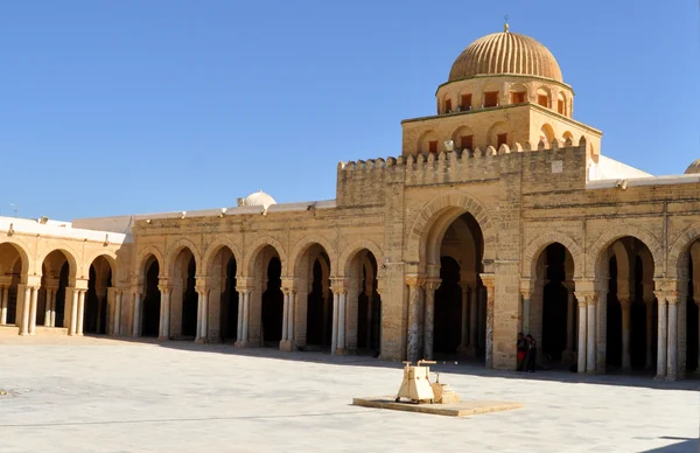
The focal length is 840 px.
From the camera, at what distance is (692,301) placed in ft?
80.1

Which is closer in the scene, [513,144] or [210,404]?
[210,404]

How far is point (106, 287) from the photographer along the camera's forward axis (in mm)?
35156

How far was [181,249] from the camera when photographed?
3120 centimetres

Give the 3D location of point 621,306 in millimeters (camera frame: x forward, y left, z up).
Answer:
(23766, -7669, -2259)

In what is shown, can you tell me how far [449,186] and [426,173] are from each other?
94cm

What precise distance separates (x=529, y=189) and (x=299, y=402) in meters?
11.1

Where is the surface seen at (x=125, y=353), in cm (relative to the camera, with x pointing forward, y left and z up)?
(2389, 638, -360)

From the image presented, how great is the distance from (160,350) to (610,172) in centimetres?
1447

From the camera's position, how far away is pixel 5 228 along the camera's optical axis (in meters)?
28.7

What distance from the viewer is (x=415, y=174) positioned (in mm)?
24516

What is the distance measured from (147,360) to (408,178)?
29.5 ft

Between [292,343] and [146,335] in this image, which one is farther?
[146,335]

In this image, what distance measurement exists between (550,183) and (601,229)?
1.90m

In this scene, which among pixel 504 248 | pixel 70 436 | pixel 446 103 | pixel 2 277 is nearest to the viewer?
pixel 70 436

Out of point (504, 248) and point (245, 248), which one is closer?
point (504, 248)

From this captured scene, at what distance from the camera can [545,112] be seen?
2455cm

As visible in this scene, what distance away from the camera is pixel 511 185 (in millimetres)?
22406

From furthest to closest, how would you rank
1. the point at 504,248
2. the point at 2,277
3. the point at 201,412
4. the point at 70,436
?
the point at 2,277
the point at 504,248
the point at 201,412
the point at 70,436

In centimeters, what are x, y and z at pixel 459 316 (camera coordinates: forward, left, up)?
(3019, -392, -325)

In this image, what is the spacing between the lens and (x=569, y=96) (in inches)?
1051

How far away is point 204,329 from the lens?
98.1 ft

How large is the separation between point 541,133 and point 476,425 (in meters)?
15.2
